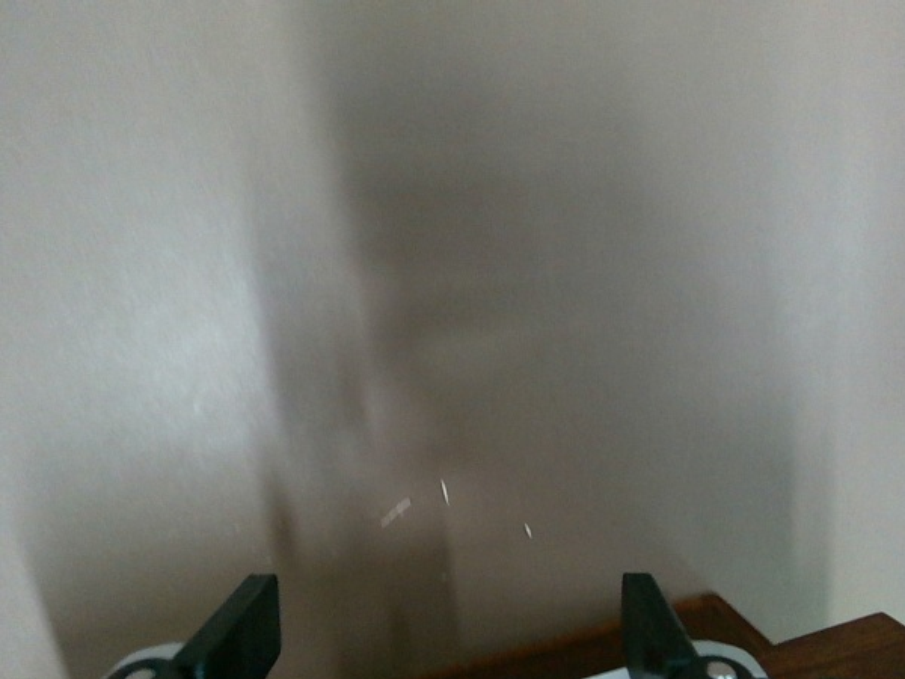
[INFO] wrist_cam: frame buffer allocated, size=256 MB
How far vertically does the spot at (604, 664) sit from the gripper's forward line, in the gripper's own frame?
8.8cm down

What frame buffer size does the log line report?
The log line reports a frame buffer size of 256 MB.

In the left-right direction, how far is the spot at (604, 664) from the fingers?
6.6cm to the right

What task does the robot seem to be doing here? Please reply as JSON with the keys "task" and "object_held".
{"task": "unclear; the open gripper is facing a plain, shiny greyish surface", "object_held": null}

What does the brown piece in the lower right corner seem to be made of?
It seems to be made of dark, reddish-brown wood.

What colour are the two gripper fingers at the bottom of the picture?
The two gripper fingers are black.

